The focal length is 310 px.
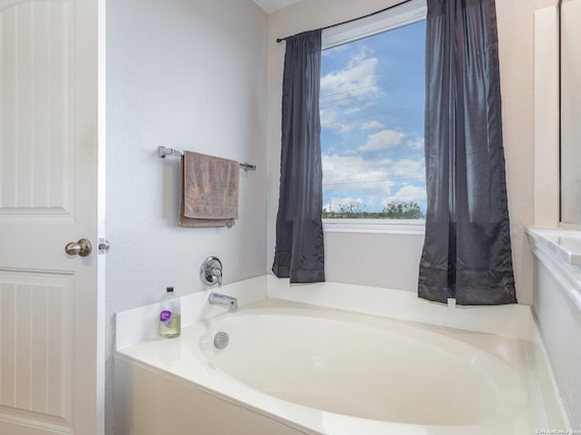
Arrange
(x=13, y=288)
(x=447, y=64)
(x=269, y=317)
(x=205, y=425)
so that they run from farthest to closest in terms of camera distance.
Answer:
(x=269, y=317) > (x=447, y=64) > (x=13, y=288) > (x=205, y=425)

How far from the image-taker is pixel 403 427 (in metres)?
0.83

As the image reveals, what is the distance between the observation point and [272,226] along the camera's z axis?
87.0 inches

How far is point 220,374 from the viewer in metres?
1.13

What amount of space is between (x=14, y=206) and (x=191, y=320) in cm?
92

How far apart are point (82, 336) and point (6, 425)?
56 cm

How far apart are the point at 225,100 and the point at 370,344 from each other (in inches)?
63.6

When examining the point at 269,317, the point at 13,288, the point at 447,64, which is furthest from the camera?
the point at 269,317

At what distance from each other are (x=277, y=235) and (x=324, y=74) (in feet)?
3.66

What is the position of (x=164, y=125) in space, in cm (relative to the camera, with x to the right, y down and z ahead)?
(-62, -45, 152)

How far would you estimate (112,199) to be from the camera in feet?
4.30

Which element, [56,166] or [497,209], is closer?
[56,166]

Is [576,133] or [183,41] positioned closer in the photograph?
[576,133]

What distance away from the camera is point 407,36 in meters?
1.77

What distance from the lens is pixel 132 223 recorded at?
1390 millimetres

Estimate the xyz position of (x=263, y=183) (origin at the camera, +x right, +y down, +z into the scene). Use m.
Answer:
(-0.19, -0.24, 2.20)

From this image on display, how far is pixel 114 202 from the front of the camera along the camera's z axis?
1.32 meters

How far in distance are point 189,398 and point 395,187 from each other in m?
1.46

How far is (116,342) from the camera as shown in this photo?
1318mm

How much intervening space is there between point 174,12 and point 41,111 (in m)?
0.83

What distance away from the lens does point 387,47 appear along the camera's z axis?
1.83 meters

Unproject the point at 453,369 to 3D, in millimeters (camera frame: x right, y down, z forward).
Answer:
(689, 640, 1288)
